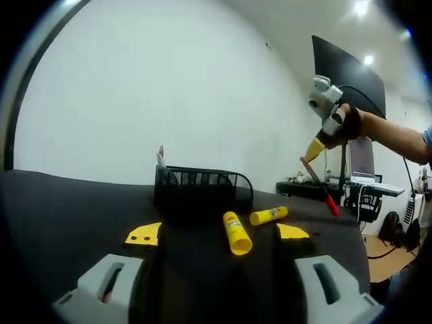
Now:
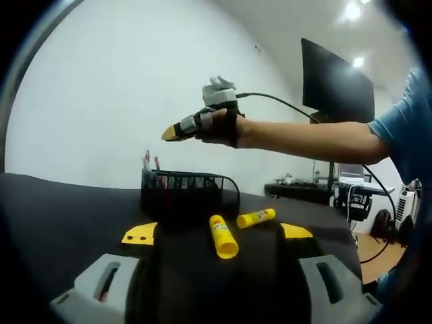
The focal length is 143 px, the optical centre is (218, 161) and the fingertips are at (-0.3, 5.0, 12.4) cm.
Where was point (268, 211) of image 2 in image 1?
[281, 209]
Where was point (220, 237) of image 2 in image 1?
[234, 233]
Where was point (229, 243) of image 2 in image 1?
[243, 239]
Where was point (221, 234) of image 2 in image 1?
[235, 230]
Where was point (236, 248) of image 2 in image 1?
[250, 244]
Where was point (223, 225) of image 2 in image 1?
[237, 222]
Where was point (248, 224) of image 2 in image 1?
[261, 221]
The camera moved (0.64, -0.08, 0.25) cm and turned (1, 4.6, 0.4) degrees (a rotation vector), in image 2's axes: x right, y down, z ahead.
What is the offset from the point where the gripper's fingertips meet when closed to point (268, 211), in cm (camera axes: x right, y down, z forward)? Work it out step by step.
Match in image 1: (281, 209)
Lens distortion: too large to triangulate
Estimated depth ~ 32.5 cm
Right of the camera ~ 12.4 cm
Down from the camera ~ 12.4 cm
Offset = (right, down, depth) - fingertips = (12.4, 12.4, 32.5) - (-0.3, 5.0, 12.4) = (12.7, 7.4, 20.1) cm
Between the fingers? no
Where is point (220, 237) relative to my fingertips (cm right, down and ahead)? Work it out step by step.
Match in image 1: (234, 233)
Lens distortion: small
Without the rotation = (234, 233) rotated by (-1, -4.6, -0.4) degrees = (223, 236)
Parallax in x = 223 - 220 = 3 px, too small to triangulate
Estimated depth ~ 18.4 cm
Right of the camera ~ 0.2 cm
Down from the camera ~ 10.8 cm
Offset = (right, down, depth) - fingertips = (0.2, 10.8, 18.4) - (-0.3, 5.0, 12.4) = (0.5, 5.8, 6.0) cm
Between the fingers? no
